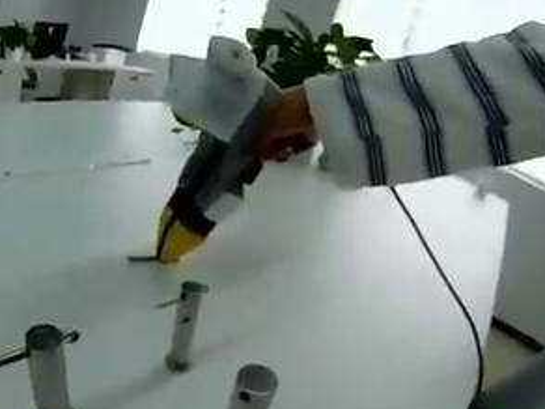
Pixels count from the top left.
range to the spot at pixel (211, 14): 3.437 meters
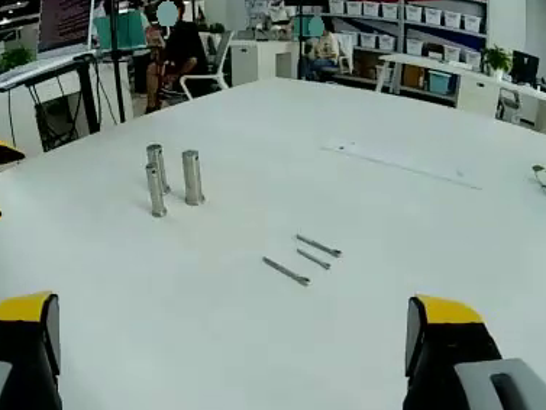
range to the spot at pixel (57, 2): 0.537 meters
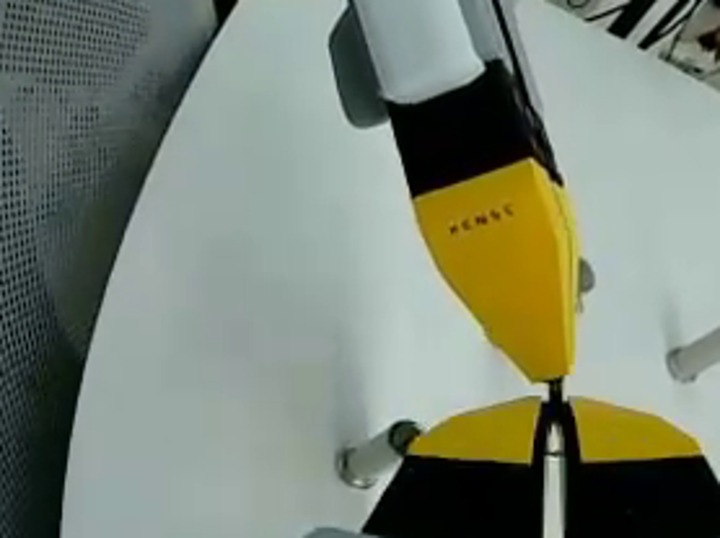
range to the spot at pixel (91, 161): 0.247 meters
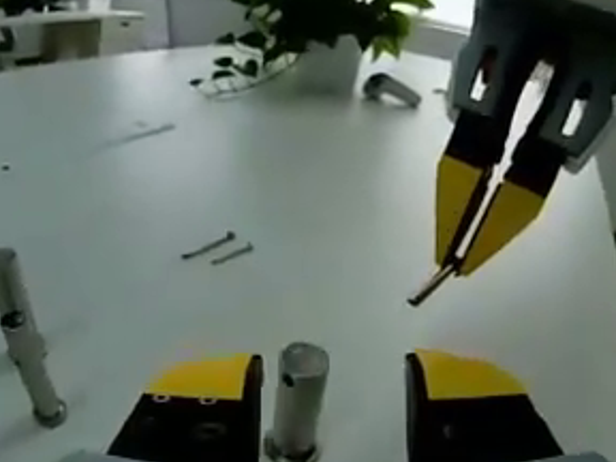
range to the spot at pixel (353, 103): 0.841 meters
